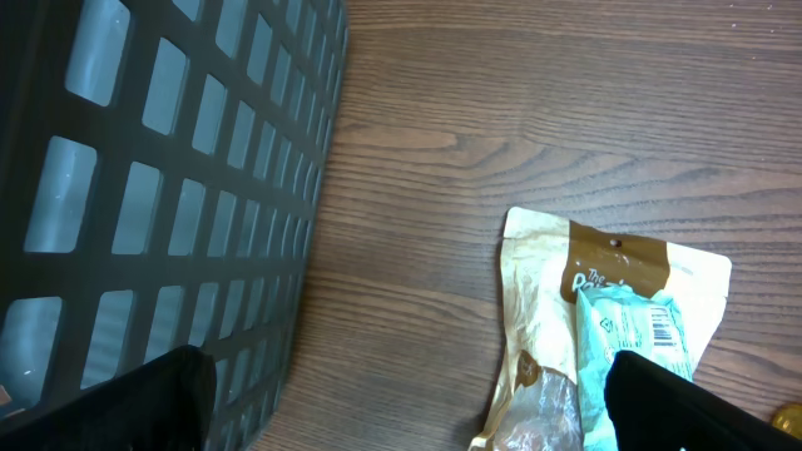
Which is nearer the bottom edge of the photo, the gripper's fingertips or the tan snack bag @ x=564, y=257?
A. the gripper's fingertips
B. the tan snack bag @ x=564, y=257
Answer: A.
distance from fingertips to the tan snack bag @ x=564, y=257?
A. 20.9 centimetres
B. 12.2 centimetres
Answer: A.
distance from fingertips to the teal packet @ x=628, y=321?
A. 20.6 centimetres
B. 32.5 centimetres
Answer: A.
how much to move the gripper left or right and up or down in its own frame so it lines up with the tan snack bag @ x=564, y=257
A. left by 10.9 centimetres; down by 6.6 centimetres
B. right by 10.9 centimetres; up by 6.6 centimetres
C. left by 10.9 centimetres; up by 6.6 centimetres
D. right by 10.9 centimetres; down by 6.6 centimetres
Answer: D.
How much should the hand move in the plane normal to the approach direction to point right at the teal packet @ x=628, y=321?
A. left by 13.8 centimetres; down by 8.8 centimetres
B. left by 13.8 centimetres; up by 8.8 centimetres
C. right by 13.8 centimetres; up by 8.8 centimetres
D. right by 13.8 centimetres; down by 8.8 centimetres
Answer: D.
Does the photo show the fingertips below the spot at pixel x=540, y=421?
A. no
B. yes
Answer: A.
